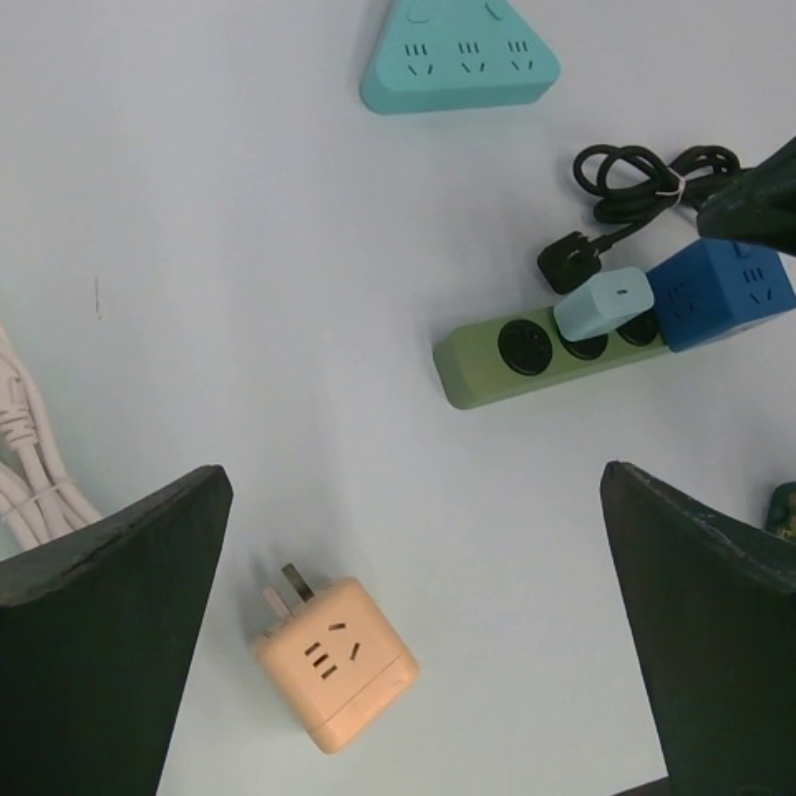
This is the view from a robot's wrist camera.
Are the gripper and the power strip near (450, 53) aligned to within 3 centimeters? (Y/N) N
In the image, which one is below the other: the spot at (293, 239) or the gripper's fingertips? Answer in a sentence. In the image, the gripper's fingertips are below the spot at (293, 239).
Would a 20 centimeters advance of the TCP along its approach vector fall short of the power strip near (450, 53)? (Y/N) Y
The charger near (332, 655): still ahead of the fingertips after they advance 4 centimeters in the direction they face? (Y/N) N
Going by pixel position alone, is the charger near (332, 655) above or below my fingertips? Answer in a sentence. In the frame, the charger near (332, 655) is below the fingertips.
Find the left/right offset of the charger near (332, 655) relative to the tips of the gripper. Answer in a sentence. Compared with the fingertips, the charger near (332, 655) sits off to the side by 4 centimeters to the left.
